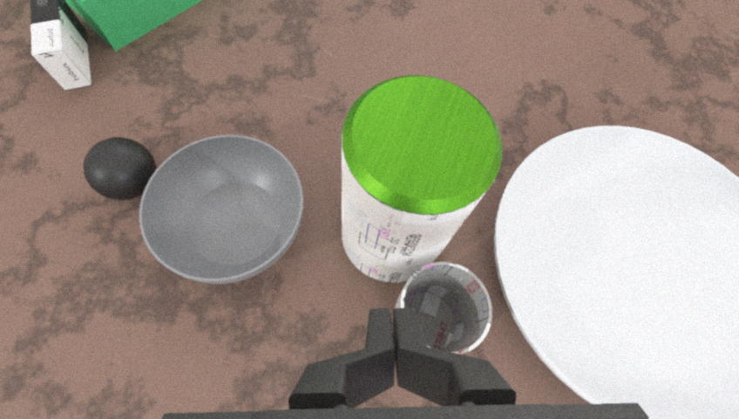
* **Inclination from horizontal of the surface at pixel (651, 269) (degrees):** 0
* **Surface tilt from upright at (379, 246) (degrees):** 0
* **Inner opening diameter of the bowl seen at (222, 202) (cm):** 9.0
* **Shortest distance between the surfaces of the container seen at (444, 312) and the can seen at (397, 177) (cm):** 0.5
